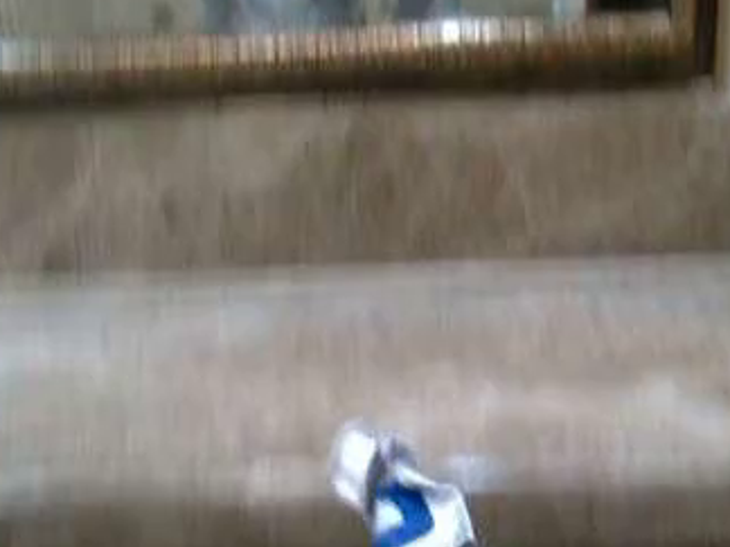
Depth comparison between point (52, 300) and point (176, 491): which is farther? Looks like point (52, 300).
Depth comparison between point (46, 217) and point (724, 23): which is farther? Looks like point (46, 217).
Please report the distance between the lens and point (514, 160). It's 71.6 cm away.
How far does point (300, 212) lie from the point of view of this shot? I'd say 75.2 cm.
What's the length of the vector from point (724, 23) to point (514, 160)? Roughly 22.0 cm in a straight line.
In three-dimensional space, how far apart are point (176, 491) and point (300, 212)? Straight line: 38.4 cm.
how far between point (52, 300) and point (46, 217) Somewhere around 7.6 cm.
